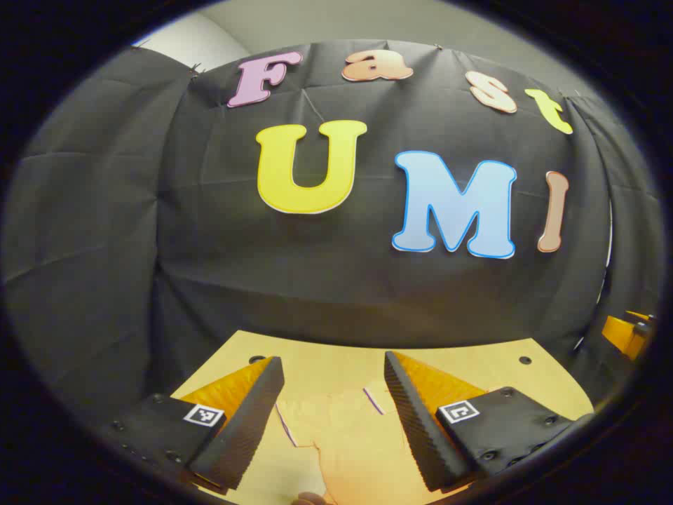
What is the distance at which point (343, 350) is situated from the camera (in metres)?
0.679

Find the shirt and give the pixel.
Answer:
(346,435)

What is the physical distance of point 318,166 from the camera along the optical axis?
637 millimetres

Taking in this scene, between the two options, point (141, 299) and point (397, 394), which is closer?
point (397, 394)

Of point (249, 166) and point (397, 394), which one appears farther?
point (249, 166)

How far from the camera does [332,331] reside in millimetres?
698

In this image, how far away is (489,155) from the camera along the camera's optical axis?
0.539m

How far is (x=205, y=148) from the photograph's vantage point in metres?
0.662

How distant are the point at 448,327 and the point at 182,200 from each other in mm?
1082

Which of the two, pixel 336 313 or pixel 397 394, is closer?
pixel 397 394

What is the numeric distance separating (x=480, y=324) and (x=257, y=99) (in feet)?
4.080

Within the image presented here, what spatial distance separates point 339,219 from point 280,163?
0.279 meters

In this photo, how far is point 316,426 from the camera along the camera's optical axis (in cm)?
34.4

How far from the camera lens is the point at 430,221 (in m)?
0.604

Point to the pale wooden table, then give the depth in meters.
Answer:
(500, 365), 0.511 meters

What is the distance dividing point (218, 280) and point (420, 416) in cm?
79.3

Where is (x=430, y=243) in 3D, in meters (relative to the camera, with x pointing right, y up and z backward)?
(0.270, 0.030, -0.608)

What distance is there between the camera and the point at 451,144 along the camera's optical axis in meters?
0.560

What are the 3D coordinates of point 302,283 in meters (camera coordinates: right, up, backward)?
(-0.105, -0.107, -0.681)
